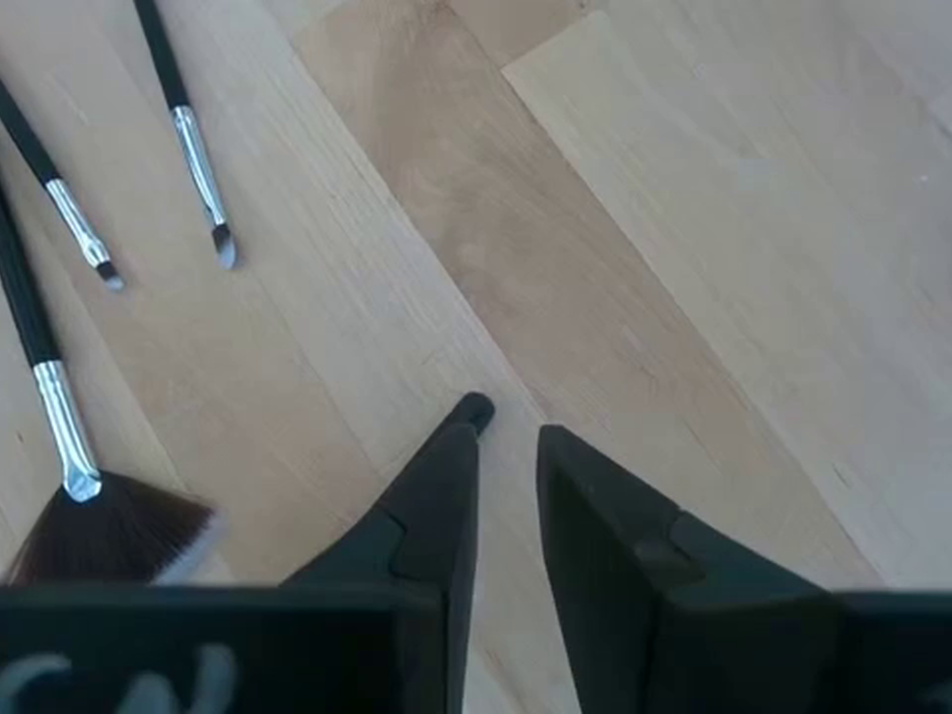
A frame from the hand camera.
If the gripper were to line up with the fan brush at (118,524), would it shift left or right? Left.
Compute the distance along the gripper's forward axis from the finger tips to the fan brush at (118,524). 5.0 centimetres.
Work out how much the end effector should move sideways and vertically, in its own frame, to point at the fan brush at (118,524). Left: 10.1 centimetres, down: 4.7 centimetres.
